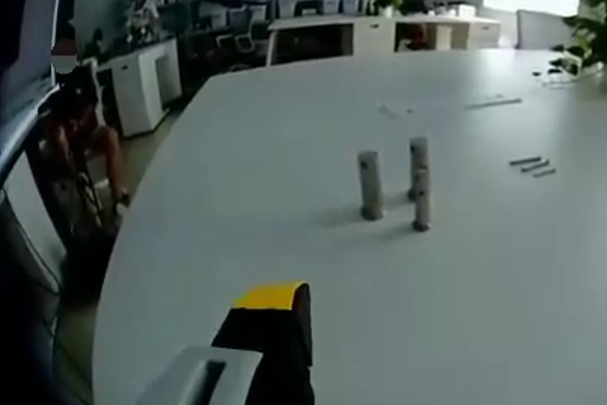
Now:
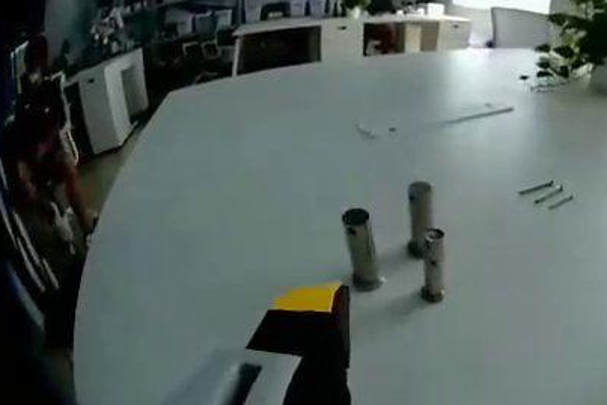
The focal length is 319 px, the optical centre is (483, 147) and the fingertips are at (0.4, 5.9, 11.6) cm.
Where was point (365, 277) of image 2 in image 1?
[371, 211]
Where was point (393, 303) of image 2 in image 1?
[389, 229]
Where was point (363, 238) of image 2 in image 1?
[371, 173]
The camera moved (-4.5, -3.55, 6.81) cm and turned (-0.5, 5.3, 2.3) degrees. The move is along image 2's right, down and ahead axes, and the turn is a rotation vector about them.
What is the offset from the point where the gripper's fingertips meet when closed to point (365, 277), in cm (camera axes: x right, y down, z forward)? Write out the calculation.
In image 1: (371, 211)
Lens distortion: too large to triangulate
Depth ≈ 21.1 cm
Right of the camera ≈ -8.8 cm
Down from the camera ≈ 9.7 cm
From the fingertips = (right, down, depth) − fingertips = (-8.8, 9.7, 21.1) − (0.4, 5.9, 11.6) = (-9.2, 3.8, 9.5) cm
Between the fingers? no
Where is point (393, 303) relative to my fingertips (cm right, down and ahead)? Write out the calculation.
In image 1: (389, 229)
Lens distortion: too large to triangulate
Depth ≈ 20.8 cm
Right of the camera ≈ -6.6 cm
Down from the camera ≈ 11.5 cm
From the fingertips = (right, down, depth) − fingertips = (-6.6, 11.5, 20.8) − (0.4, 5.9, 11.6) = (-7.0, 5.6, 9.2) cm
Between the fingers? no
